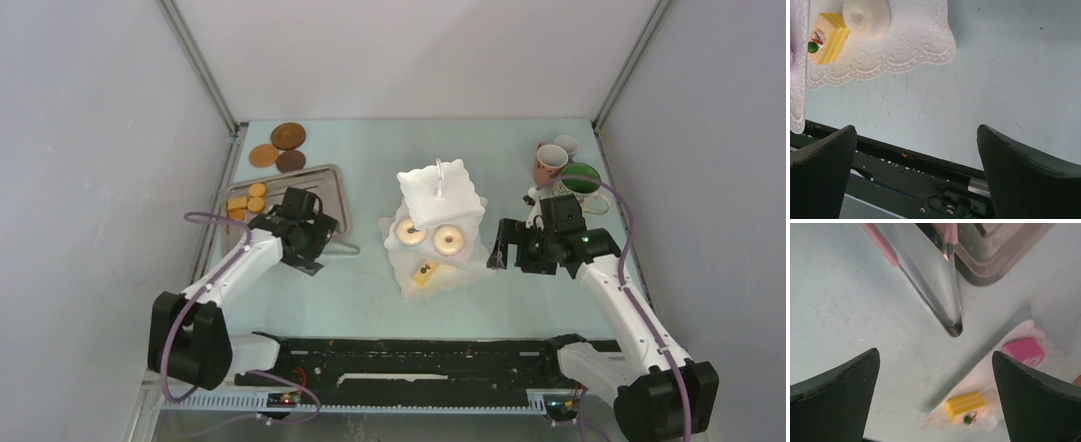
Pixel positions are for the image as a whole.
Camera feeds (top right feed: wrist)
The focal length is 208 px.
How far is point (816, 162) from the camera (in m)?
0.09
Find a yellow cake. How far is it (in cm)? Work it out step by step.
Location: (829, 38)
Edge pixels: (818, 64), (838, 13)
Size in the image = sqrt((838 - 818)^2 + (64 - 13)^2) = 55 px
Real size ≈ 7.2 cm
Depth = focal length * real size / size in the image = 208 * 7.2 / 55 = 27.2 cm
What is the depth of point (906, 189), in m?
0.36
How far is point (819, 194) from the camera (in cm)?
9.4
